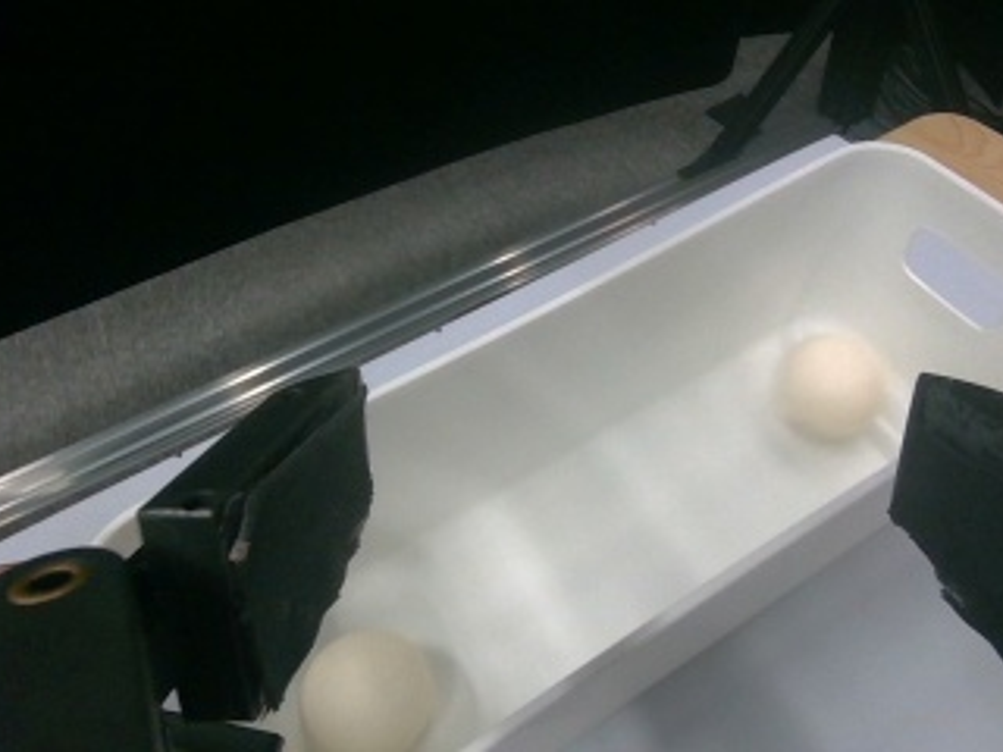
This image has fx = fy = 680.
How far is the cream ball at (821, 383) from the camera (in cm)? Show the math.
True span ≈ 3.9 cm
Opposite edges: (782, 376), (881, 395)
Span in pixels = √((881 − 782)² + (395 − 376)²) = 101 px
Distance = focal length × true span / span in pixels = 680 × 3.9 / 101 = 26.3 cm
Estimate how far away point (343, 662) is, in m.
0.21
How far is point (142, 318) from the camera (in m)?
1.28
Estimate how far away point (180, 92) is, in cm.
97.0
